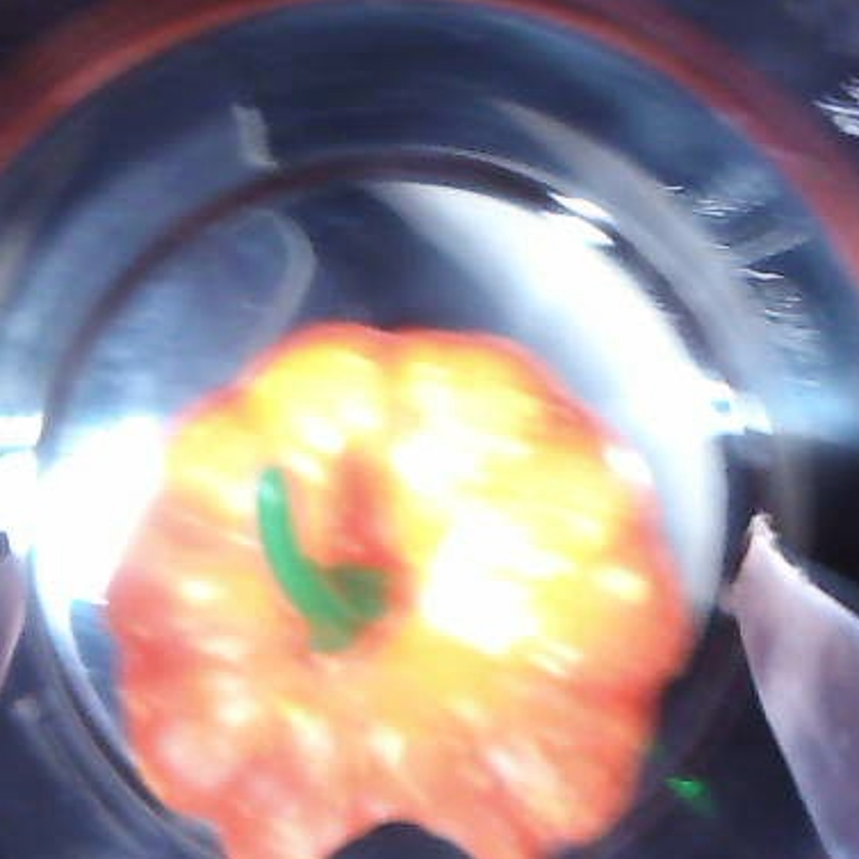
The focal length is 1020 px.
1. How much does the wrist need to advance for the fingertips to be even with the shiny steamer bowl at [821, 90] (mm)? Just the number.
43
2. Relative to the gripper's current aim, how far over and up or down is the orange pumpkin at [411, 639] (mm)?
3 to the right, then 3 down
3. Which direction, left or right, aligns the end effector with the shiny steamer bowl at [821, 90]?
right
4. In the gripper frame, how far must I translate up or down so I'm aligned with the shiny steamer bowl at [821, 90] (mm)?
54 up
